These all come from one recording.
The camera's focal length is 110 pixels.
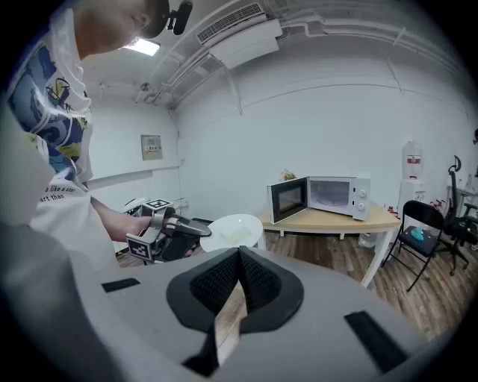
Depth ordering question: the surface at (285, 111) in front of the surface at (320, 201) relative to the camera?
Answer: no
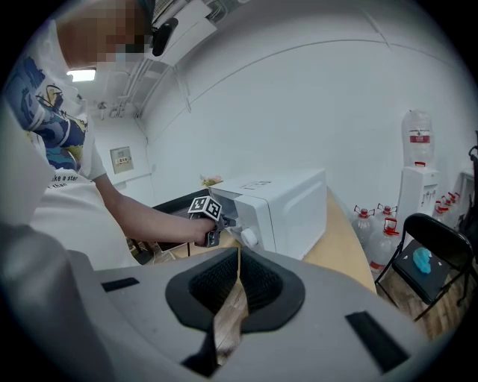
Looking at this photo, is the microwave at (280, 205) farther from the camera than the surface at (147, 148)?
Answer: no
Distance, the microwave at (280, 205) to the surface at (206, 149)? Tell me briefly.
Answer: Estimated: 1.36 metres.
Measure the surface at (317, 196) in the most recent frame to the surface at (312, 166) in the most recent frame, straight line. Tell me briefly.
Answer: It's about 0.73 metres.
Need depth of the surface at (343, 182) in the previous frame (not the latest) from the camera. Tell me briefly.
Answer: Close to 0.55 metres.
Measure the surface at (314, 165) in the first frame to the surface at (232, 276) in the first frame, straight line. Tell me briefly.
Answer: Just about 1.54 metres.
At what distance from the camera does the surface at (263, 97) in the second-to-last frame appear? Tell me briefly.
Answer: 1.42 metres.
